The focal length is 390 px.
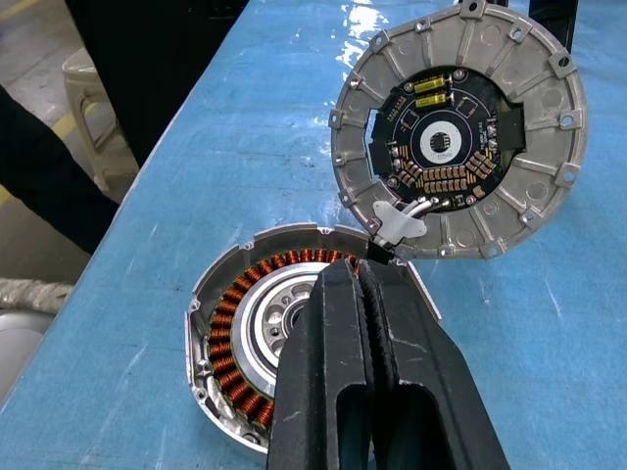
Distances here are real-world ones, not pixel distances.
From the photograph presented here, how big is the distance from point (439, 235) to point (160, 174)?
0.19 metres

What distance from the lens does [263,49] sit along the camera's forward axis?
15.51 inches

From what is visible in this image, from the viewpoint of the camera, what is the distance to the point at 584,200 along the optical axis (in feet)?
0.79

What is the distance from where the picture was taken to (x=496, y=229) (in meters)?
0.14

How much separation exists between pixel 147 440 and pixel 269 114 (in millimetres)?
242

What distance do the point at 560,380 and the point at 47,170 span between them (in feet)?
3.42

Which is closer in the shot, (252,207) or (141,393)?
(141,393)

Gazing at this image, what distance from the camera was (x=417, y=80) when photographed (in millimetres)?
147

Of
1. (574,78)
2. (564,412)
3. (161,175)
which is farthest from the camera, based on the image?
(161,175)

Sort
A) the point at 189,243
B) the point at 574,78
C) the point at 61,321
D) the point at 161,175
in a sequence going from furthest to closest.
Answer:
the point at 161,175 > the point at 189,243 > the point at 61,321 > the point at 574,78

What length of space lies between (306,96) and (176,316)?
217 mm

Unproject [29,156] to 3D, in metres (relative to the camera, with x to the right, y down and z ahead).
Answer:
(-0.623, -0.178, 0.849)

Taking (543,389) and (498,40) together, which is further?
(543,389)

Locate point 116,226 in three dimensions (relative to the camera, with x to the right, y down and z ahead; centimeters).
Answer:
(-11.5, -0.6, 22.8)

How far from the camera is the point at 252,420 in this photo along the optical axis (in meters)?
0.13

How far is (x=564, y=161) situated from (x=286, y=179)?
0.538 ft

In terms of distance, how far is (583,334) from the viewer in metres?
0.18

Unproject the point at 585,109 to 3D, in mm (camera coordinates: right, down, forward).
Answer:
(87, -40, 120)

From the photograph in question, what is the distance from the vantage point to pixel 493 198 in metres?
0.14

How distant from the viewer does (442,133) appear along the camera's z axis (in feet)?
0.48

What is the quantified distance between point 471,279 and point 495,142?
8.3 cm

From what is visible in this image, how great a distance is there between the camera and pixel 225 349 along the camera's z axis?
0.14 meters

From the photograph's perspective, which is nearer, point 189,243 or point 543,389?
point 543,389
